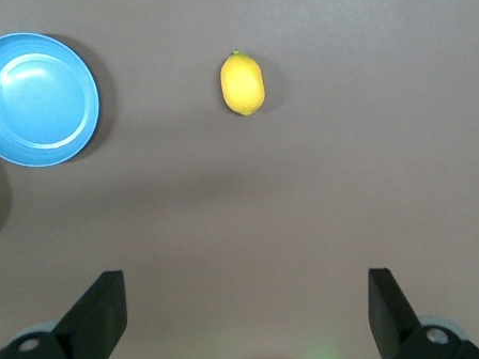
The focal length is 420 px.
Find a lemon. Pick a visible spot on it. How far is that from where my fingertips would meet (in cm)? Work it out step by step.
Where the fingertips would meet: pixel (247, 275), depth ≈ 16.4 cm
Lemon: pixel (242, 83), depth ≈ 56.7 cm
Forward = object depth - fingertip depth = 56.7 - 16.4 = 40.3 cm
Right of the fingertips ≈ -3.4 cm
Down from the fingertips ≈ -11.5 cm
Total distance = √(forward² + right² + down²) = √(40.3² + (-3.4)² + (-11.5)²) = 42.0 cm
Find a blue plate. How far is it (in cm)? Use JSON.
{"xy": [30, 98], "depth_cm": 61.7}
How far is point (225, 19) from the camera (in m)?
0.612
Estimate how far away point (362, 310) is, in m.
0.697
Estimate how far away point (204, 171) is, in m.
0.651
